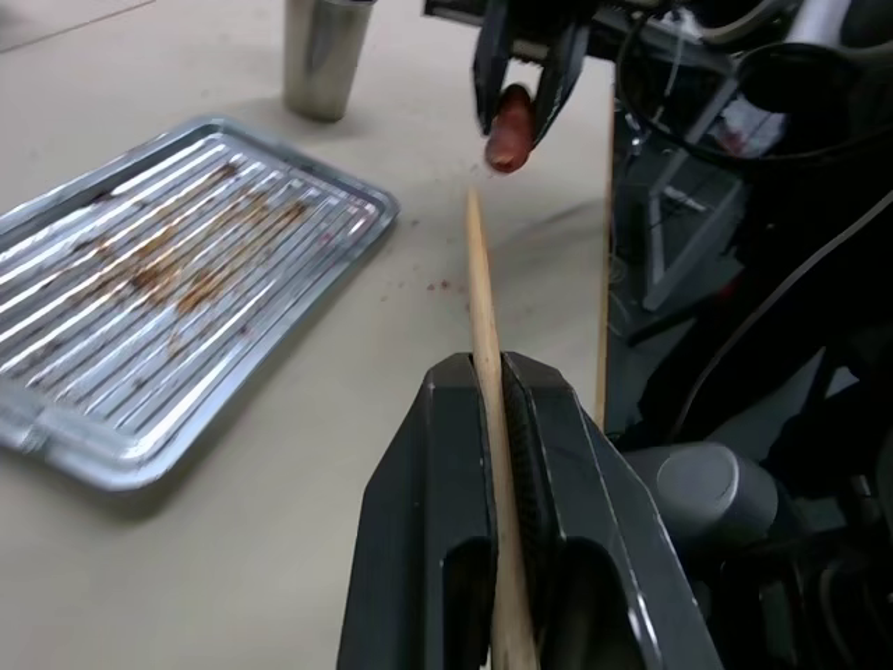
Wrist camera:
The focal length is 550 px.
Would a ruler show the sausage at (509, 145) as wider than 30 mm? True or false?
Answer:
False.
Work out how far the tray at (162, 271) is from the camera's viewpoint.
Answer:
About 25.7 cm.
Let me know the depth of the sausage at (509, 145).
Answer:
About 22.3 cm.
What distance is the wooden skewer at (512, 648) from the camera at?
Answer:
About 6.3 cm.
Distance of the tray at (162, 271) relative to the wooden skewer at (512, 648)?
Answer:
About 24.8 cm.
